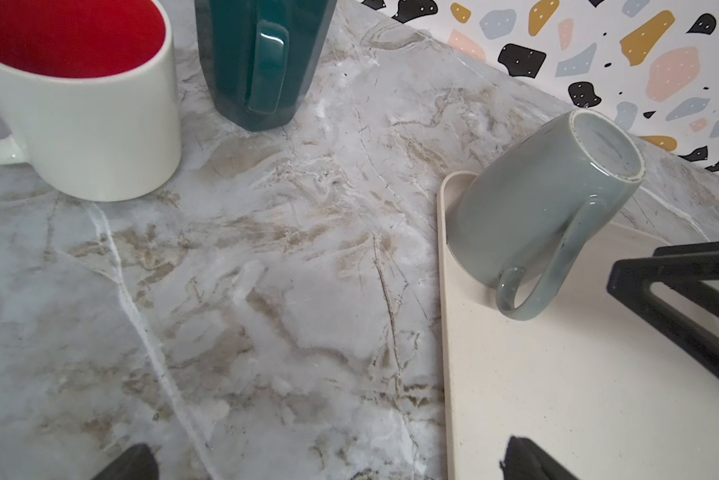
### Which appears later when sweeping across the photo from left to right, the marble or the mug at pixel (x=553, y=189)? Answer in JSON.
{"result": "the mug"}

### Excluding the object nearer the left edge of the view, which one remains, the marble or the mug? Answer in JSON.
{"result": "the mug"}

